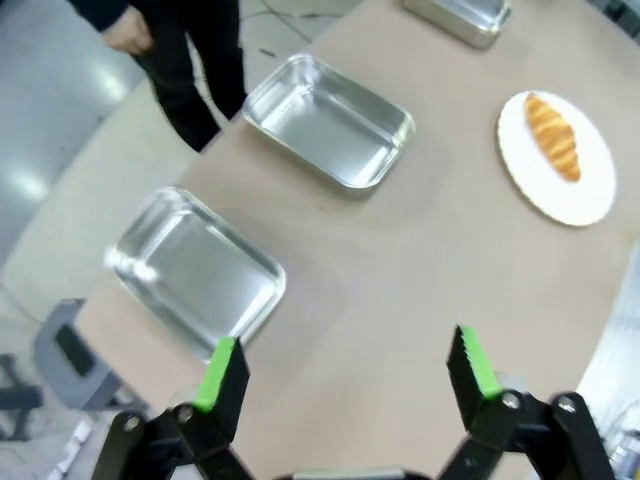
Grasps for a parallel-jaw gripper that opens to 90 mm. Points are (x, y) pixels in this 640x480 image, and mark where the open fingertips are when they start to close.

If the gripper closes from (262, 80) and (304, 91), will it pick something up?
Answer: Yes

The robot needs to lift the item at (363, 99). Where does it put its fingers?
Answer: [[291, 171], [320, 137]]

